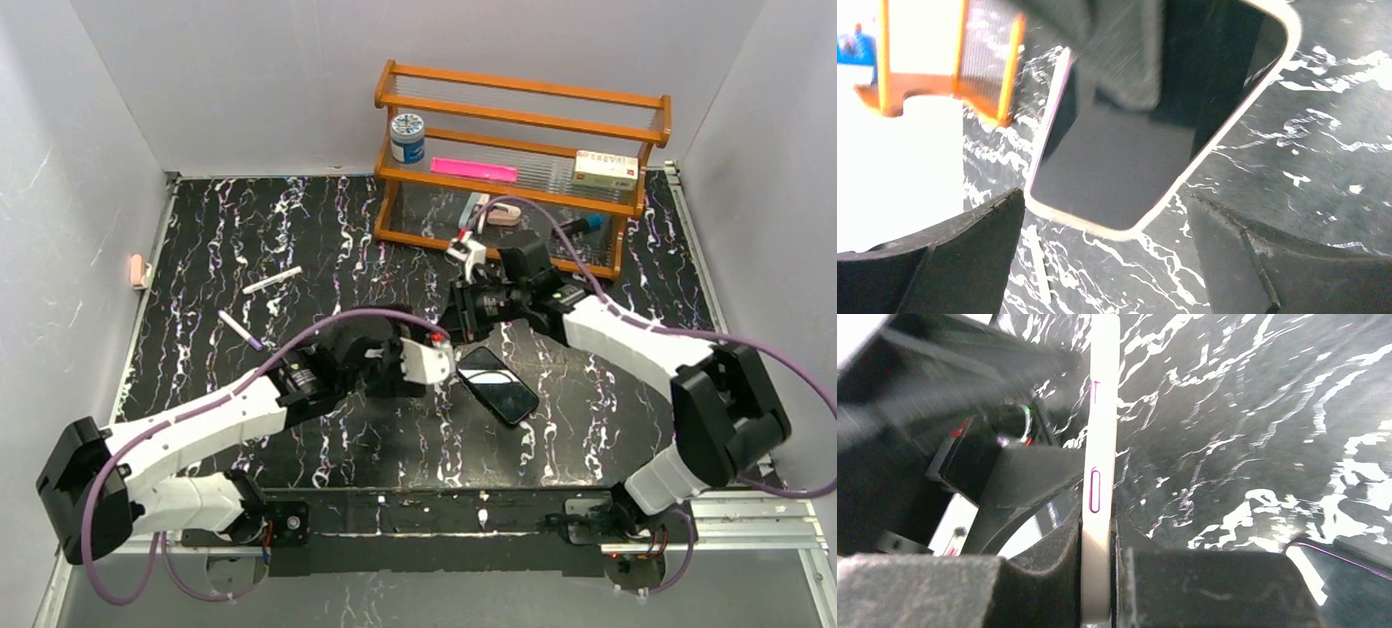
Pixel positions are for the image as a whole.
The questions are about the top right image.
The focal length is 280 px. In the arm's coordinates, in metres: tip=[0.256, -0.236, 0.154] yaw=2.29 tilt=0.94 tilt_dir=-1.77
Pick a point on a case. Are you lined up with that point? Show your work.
Case: at (1119, 164)
Going straight down, the gripper lands at: (1105, 192)
Error right in the picture ≈ 0.013 m
Error up in the picture ≈ 0.018 m
Picture right, in the arm's axes = (cos(yaw), sin(yaw)) = (cos(2.29), sin(2.29)) = (-0.659, 0.752)
Picture up, in the arm's axes = (-sin(yaw), cos(yaw)) = (-0.752, -0.659)
Move = error right * picture right + error up * picture up = 0.013 * (-0.659, 0.752) + 0.018 * (-0.752, -0.659) = (-0.022, -0.002) m
Target = tip + move = (0.256, -0.236) + (-0.022, -0.002) = (0.234, -0.238) m
Distance to move = sqrt((-0.022)^2 + (-0.002)^2) = 0.022 m
Lined up (within 0.02 m)? 0.022 >= 0.02, so no
